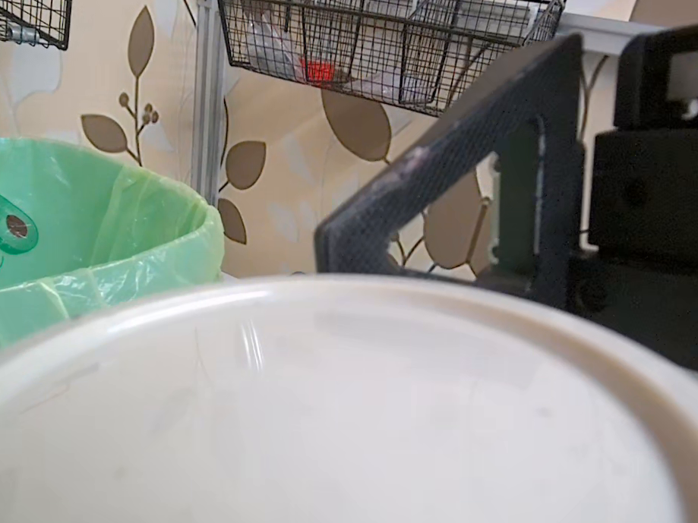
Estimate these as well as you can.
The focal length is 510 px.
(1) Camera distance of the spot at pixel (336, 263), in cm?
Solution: The camera is 10.0 cm from the spot at pixel (336, 263).
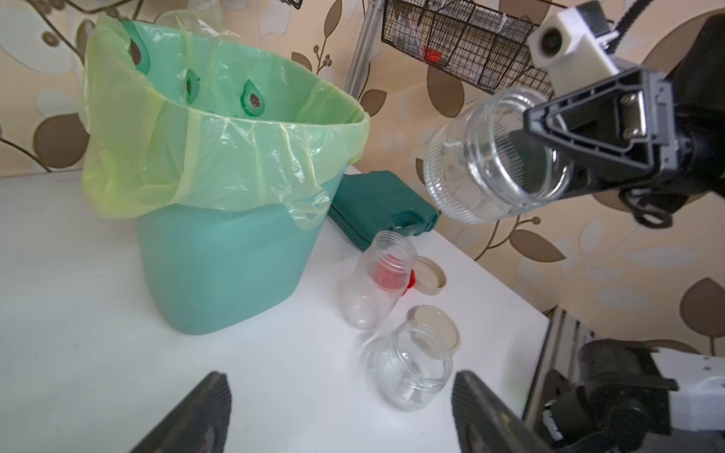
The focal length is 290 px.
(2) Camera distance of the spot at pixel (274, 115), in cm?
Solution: The camera is 39.0 cm from the spot at pixel (274, 115).
